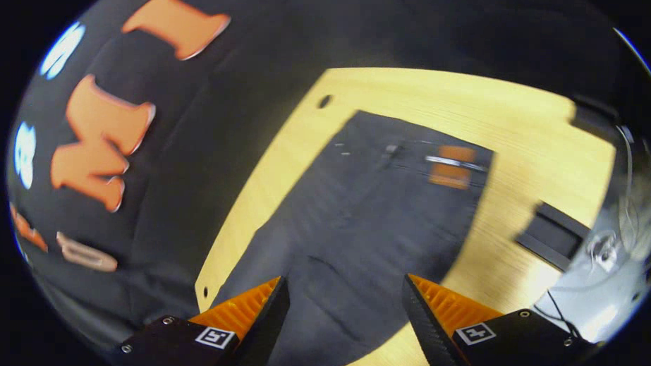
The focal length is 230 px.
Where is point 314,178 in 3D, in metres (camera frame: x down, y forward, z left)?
(-0.010, 0.461, 0.023)

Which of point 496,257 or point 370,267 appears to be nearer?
point 496,257

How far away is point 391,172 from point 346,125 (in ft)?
0.67

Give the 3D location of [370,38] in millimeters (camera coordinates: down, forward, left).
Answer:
(-527, 575, -136)

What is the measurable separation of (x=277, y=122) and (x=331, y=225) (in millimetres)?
486

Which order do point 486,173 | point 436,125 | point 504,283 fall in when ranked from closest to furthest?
point 504,283
point 486,173
point 436,125

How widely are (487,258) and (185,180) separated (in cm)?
73.5

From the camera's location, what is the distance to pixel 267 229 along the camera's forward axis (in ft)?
1.64

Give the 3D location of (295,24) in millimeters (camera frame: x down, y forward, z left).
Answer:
(-549, 524, 100)

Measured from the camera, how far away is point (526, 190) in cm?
17.9

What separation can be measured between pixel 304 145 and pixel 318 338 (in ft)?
1.58

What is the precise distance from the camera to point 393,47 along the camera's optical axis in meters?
0.57

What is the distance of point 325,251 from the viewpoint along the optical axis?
340mm

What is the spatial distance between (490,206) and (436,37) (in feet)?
1.93

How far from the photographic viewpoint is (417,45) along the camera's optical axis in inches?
20.55

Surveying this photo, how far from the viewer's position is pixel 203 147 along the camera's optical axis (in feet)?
1.92

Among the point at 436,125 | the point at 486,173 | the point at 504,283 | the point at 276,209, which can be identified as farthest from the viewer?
the point at 276,209

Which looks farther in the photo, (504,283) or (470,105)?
(470,105)

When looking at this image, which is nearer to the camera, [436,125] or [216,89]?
[436,125]

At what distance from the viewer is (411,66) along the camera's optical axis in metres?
0.60

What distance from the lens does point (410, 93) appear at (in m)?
0.38

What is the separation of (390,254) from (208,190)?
0.62 meters

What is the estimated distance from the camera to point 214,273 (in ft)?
2.11
